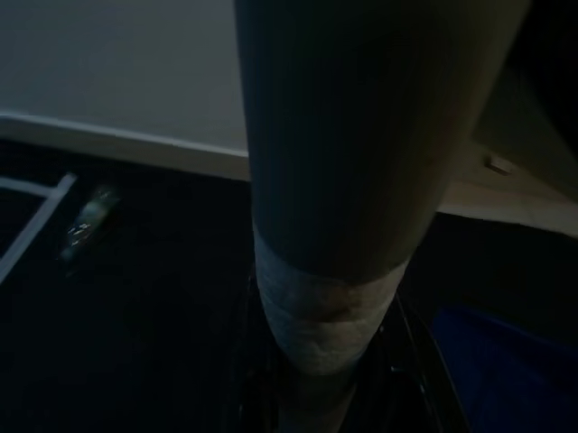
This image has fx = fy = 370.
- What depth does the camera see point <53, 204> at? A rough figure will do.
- 787 mm
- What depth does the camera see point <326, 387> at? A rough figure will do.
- 70 mm
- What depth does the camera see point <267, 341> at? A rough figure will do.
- 64 mm
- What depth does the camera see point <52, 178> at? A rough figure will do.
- 828 mm
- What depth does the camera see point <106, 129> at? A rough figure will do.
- 857 mm
